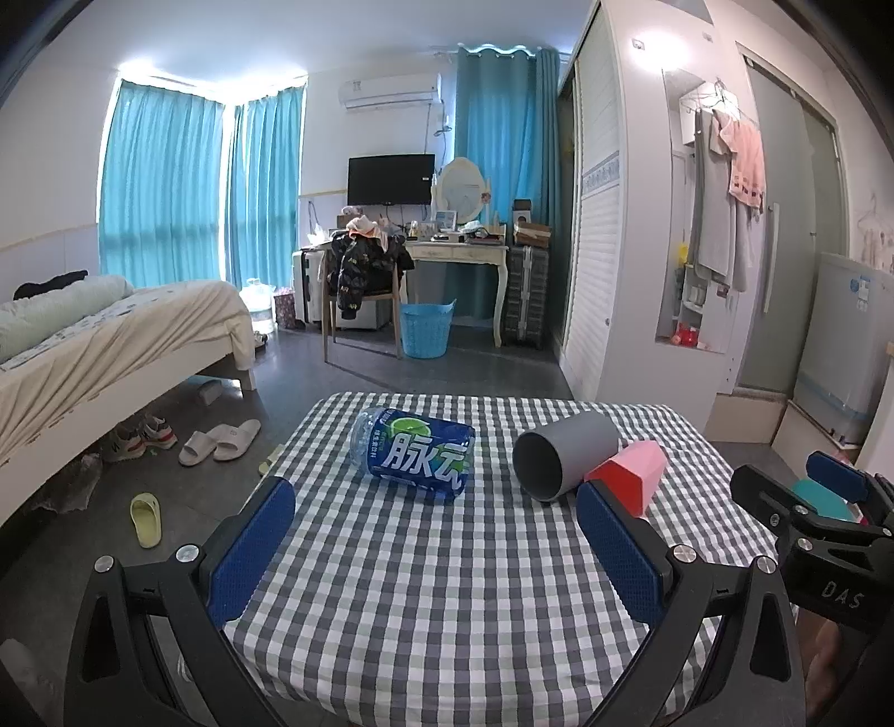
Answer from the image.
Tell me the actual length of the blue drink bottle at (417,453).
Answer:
Roughly 11.5 centimetres.
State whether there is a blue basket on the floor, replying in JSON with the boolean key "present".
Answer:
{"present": true}
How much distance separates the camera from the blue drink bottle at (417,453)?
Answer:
Roughly 30.1 centimetres.
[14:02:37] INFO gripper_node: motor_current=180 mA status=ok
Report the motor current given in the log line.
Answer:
180 mA
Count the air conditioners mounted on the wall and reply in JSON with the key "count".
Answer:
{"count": 1}
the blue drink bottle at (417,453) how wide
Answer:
Roughly 6.4 centimetres.
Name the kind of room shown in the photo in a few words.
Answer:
a bedroom
